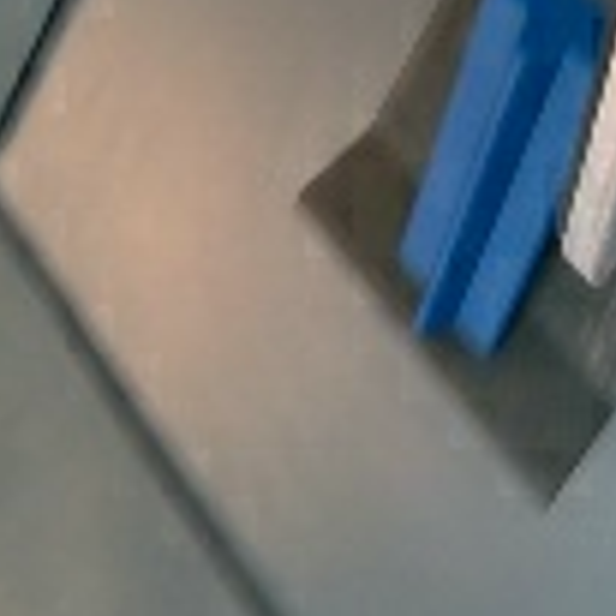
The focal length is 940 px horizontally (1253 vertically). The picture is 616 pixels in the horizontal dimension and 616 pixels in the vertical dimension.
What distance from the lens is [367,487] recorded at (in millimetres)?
376

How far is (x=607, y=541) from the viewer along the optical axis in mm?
334

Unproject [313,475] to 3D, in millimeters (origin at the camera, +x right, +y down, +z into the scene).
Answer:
(3, 50, 387)

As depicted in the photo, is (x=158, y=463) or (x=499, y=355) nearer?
(x=499, y=355)

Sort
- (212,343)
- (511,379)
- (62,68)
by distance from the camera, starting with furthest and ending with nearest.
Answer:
(62,68) → (212,343) → (511,379)

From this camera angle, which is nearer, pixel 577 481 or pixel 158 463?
pixel 577 481

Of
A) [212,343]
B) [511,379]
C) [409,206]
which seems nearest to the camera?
[511,379]

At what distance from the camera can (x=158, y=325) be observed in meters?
0.419

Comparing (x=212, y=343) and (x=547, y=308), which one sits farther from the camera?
(x=212, y=343)

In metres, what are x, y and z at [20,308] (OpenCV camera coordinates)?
(-0.132, -0.001, 0.437)

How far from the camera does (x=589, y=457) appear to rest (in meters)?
0.335

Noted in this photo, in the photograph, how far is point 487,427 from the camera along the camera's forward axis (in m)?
0.314

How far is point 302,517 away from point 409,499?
0.157ft

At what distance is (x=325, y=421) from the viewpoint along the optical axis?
0.383m

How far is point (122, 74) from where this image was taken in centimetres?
42.1

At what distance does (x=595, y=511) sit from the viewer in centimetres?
33.6

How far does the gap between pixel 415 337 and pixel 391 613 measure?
0.315 ft

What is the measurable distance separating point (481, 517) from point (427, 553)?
0.081ft

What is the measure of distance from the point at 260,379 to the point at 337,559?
6.3cm

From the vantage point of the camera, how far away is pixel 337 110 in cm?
37.3

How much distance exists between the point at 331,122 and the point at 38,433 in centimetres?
16.4

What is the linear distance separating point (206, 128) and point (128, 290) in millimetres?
68

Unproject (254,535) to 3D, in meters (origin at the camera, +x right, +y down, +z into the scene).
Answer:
(-0.022, 0.070, 0.402)
